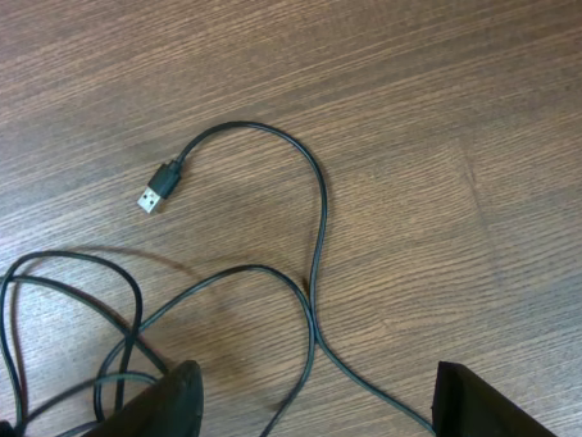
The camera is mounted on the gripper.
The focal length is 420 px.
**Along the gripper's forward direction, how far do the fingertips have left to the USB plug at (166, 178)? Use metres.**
0.163 metres along the approach axis.

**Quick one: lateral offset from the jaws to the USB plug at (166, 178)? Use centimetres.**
9.5 centimetres to the left, more or less.

